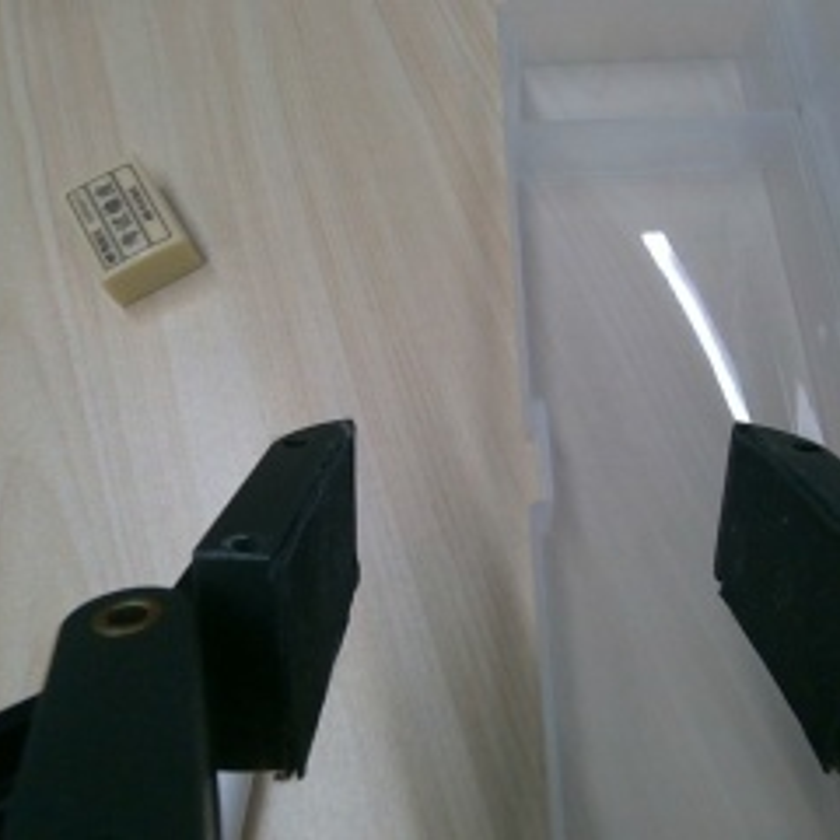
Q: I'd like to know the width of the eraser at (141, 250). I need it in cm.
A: 2.0cm
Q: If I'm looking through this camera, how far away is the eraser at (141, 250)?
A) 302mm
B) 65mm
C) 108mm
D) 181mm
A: D
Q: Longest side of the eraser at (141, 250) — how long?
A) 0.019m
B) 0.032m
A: B
